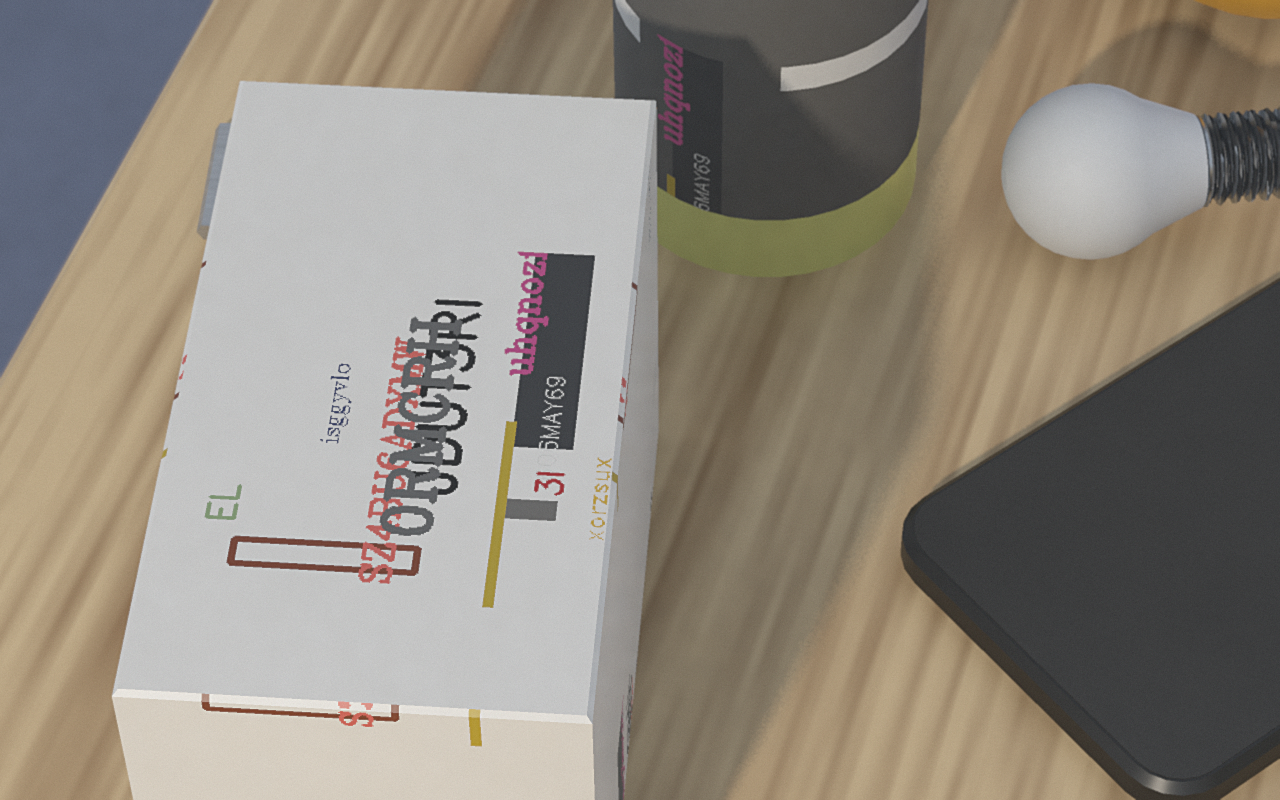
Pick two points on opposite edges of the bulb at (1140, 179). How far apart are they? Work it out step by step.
Real size ≈ 2.5 cm
Endpoints: (1140, 98), (1140, 242)
Apparent size = 242 − 98 = 144 px
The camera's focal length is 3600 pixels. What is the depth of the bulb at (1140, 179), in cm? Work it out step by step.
Distance = focal length × real size / apparent size = 3600 × 2.5 / 144 = 62.5 cm
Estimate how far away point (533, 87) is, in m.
0.681
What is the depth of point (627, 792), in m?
0.578
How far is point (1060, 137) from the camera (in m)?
0.630
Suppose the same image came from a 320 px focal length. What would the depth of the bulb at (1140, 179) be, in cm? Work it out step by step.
Distance = focal length × real size / apparent size = 320 × 2.5 / 144 = 5.6 cm
